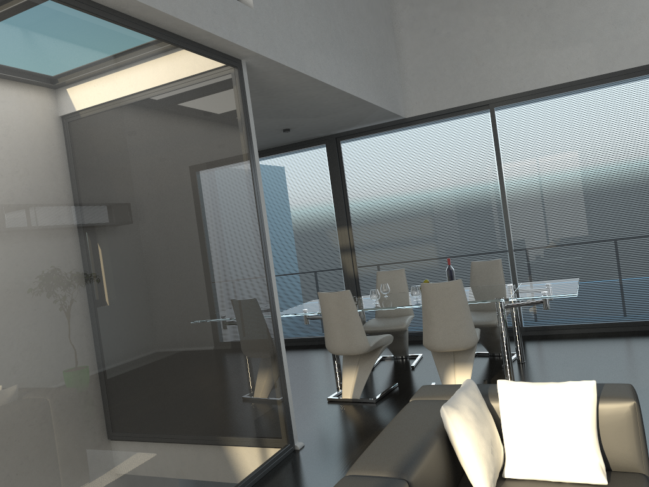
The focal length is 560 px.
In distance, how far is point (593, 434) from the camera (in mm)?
2126

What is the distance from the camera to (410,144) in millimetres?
6801

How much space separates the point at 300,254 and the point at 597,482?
18.6 feet

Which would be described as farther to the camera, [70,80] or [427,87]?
[427,87]

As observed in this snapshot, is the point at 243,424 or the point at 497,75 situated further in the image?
the point at 497,75

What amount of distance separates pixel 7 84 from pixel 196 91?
124 cm

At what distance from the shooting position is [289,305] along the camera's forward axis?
764 centimetres

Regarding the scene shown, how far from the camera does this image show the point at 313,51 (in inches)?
180

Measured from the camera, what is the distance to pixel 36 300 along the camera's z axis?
224cm

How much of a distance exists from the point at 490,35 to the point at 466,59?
358mm

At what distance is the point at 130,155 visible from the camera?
280 centimetres

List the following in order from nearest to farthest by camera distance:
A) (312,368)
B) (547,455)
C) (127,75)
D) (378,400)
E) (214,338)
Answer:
(547,455) < (127,75) < (214,338) < (378,400) < (312,368)

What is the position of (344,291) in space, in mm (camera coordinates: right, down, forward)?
(165, 396, 4652)

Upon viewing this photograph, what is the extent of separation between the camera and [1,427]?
2.06m

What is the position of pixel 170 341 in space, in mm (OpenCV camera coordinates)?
(-795, 506, 2906)

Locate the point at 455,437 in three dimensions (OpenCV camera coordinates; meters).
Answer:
(0.48, 0.72, 2.08)

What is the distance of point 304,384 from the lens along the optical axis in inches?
219

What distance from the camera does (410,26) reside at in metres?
6.67

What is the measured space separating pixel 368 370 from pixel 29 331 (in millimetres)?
3161

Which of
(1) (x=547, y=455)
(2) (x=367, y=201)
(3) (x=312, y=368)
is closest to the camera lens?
(1) (x=547, y=455)

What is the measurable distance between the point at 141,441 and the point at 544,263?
16.1 feet

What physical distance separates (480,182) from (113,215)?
4.77m

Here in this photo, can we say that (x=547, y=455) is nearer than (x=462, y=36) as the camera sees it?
Yes
